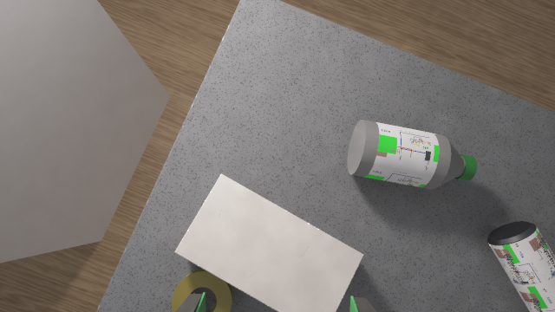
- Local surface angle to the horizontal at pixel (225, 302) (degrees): 0 deg
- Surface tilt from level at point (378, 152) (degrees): 16 deg
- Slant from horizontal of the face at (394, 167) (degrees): 40 deg
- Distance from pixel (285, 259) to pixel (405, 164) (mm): 165 mm
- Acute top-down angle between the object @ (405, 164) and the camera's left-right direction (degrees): 10 deg
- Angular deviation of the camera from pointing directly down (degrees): 10 deg
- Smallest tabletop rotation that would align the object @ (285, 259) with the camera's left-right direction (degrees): 29 deg
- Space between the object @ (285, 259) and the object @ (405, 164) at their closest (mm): 74 mm
